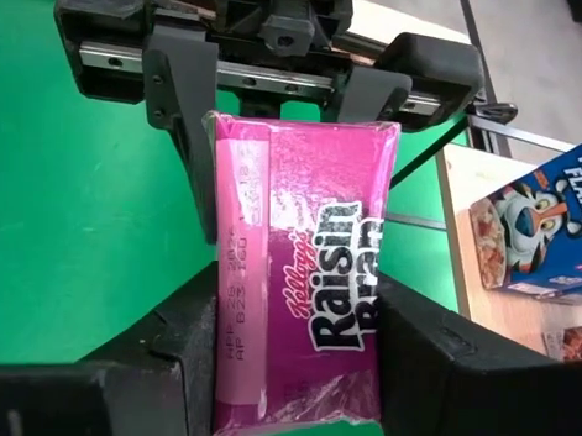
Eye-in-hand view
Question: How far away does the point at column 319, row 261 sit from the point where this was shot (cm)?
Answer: 8.6

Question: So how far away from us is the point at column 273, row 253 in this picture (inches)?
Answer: 3.3

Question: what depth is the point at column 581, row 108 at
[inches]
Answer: 94.8

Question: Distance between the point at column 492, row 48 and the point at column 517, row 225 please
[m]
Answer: 2.481

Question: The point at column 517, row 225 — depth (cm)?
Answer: 29.1

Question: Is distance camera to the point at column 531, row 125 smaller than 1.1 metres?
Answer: no

